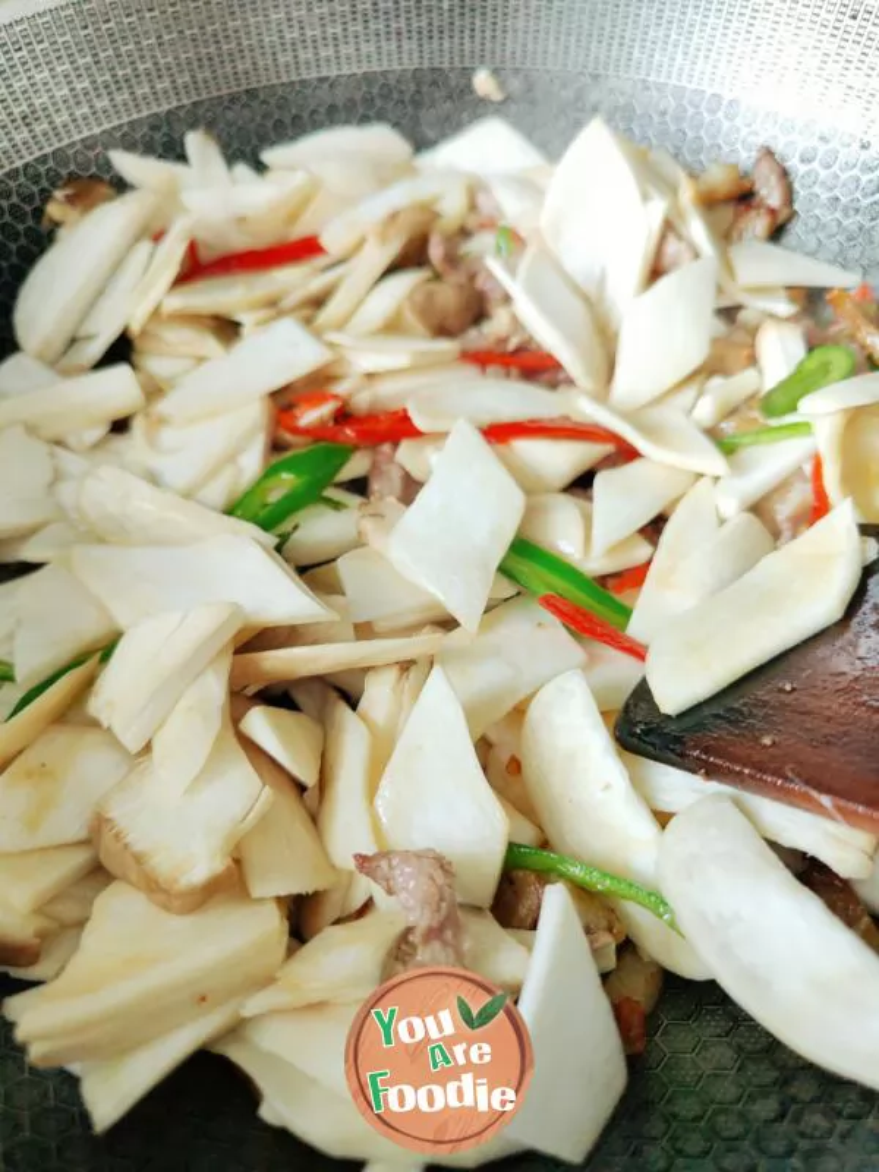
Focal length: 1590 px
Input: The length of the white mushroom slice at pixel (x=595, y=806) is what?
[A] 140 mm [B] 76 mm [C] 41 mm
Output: [B] 76 mm
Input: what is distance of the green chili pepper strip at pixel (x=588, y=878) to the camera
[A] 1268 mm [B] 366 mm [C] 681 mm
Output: [B] 366 mm
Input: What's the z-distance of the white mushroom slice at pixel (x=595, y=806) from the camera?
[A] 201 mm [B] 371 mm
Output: [B] 371 mm
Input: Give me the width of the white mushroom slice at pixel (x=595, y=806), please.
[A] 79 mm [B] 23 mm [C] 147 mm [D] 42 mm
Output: [B] 23 mm
